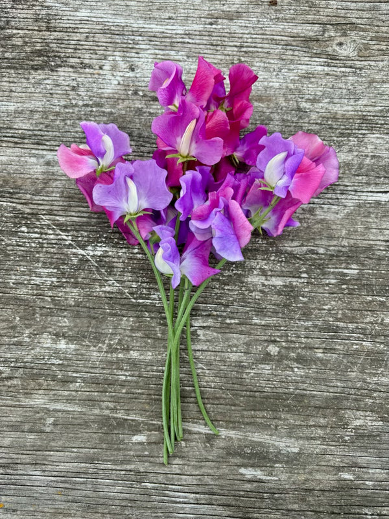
Input: How much length does the green stem at column 170, row 334 have, in centimetres?
Output: 13.7 cm
Input: Does a 9.8 cm opening suffice to grasp the sweet pea bouquet across its width? (yes/no)
Output: no
Input: The green stem at column 170, row 334 width, in centimetres?
Output: 0.4 cm
